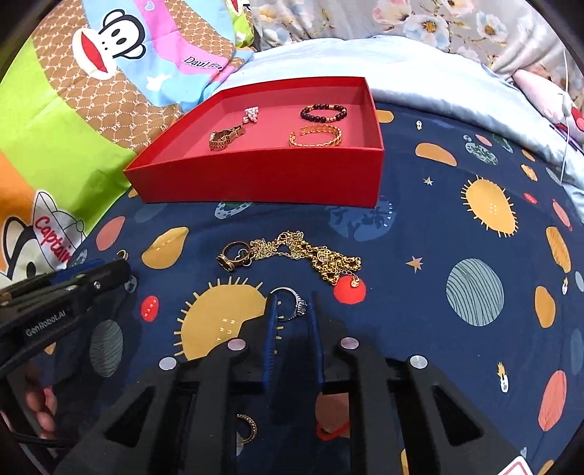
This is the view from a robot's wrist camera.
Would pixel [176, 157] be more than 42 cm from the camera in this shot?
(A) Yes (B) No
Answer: (B)
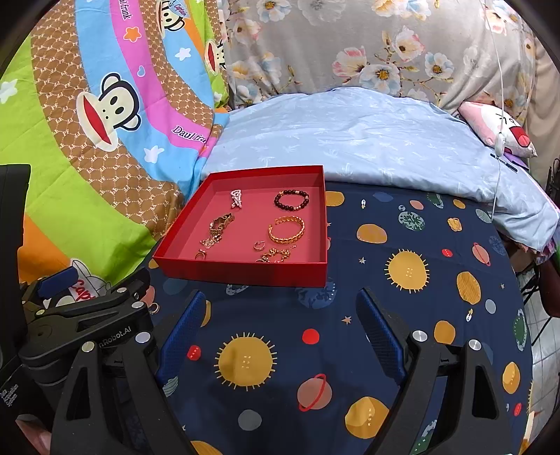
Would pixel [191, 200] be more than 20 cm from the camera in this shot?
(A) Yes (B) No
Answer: (A)
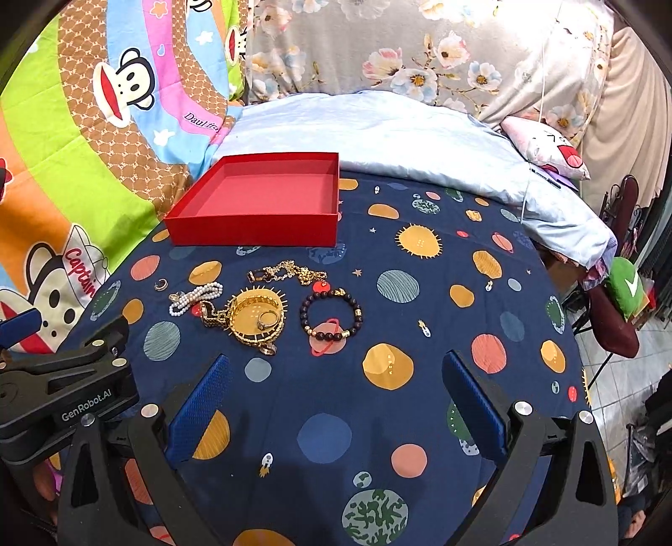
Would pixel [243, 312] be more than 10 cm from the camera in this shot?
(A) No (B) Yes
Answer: (B)
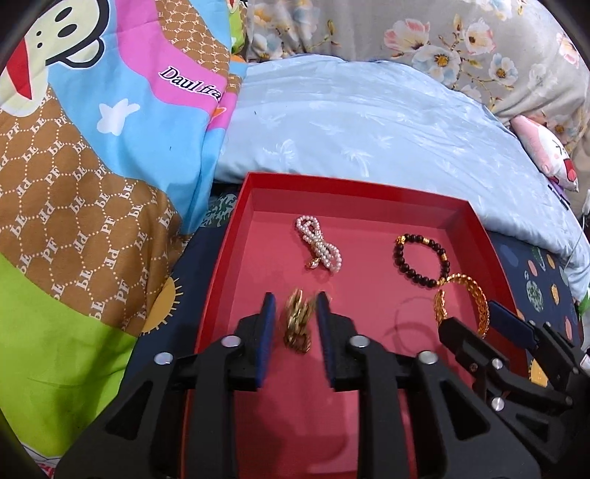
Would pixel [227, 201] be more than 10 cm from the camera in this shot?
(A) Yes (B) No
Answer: (A)
